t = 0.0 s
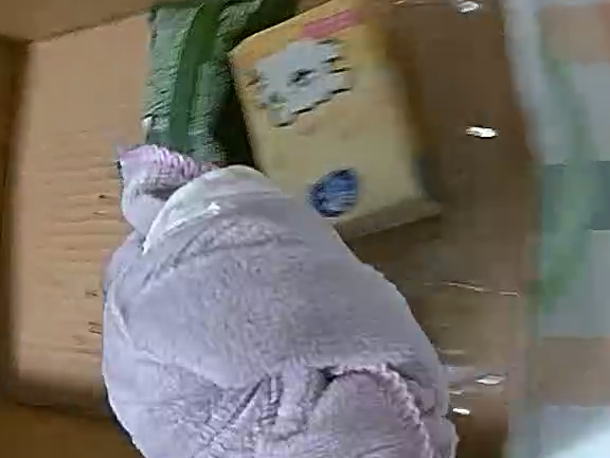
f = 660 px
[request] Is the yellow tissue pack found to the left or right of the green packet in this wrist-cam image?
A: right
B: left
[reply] A
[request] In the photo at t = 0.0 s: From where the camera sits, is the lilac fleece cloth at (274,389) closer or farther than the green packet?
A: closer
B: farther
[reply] A
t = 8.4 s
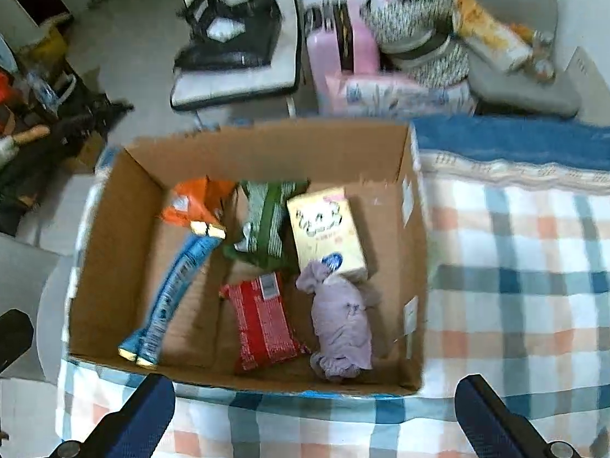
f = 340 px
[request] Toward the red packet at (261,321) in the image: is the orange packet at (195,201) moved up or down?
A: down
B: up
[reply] A
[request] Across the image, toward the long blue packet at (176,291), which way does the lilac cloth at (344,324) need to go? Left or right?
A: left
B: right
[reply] A
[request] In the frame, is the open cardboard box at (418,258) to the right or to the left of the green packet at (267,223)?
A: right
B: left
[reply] A
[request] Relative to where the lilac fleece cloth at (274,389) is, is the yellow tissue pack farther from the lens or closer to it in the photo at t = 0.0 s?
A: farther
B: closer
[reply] A
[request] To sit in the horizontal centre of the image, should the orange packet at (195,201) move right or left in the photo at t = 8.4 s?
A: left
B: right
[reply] B
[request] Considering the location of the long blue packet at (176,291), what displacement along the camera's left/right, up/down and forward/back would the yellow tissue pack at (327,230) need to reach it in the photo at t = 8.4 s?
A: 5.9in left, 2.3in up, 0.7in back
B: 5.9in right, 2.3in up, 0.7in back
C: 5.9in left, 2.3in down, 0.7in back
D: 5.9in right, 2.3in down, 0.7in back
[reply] C
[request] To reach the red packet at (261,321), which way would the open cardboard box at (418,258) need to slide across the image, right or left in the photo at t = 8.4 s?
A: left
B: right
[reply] A
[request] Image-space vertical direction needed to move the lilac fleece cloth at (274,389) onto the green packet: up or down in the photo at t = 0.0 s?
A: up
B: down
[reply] A
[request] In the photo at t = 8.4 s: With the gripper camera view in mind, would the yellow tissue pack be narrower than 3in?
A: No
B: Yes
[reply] B
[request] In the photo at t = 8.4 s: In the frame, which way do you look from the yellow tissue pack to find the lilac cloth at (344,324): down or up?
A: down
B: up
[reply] A
